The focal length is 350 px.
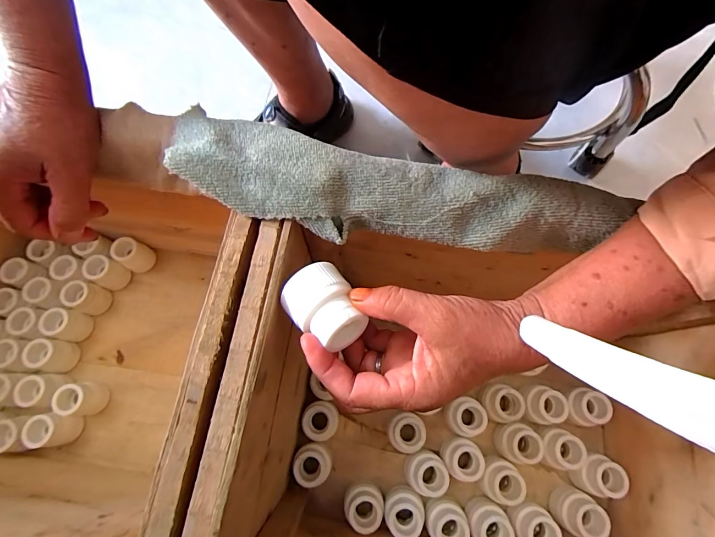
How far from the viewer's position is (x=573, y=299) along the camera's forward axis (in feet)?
0.647

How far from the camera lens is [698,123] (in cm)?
59.6

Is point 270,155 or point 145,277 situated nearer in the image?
point 270,155

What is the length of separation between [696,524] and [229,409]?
41.4 centimetres

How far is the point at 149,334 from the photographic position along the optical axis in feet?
1.571

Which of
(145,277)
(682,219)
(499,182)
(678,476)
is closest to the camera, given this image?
(682,219)

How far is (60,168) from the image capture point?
0.791 ft

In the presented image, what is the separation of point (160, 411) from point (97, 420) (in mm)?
78

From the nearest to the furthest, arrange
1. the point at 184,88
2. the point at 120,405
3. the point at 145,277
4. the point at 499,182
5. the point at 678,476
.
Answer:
1. the point at 499,182
2. the point at 678,476
3. the point at 120,405
4. the point at 145,277
5. the point at 184,88

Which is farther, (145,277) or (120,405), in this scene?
(145,277)

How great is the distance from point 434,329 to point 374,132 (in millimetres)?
484

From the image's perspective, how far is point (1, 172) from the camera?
0.230 metres

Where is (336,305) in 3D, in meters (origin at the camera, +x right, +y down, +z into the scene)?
(-0.013, 0.022, 0.216)

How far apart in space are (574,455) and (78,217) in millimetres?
526

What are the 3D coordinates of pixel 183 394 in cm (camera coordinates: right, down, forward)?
(-10.1, 7.3, 20.6)

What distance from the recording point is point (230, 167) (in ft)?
0.764

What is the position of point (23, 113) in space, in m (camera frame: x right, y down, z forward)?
(-0.215, -0.100, 0.228)

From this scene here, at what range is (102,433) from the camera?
1.461 feet

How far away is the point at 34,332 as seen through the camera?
1.475 feet

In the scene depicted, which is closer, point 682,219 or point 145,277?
point 682,219

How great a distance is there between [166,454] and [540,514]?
38.4 cm

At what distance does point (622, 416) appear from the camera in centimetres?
41.2

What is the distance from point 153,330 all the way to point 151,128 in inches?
12.36
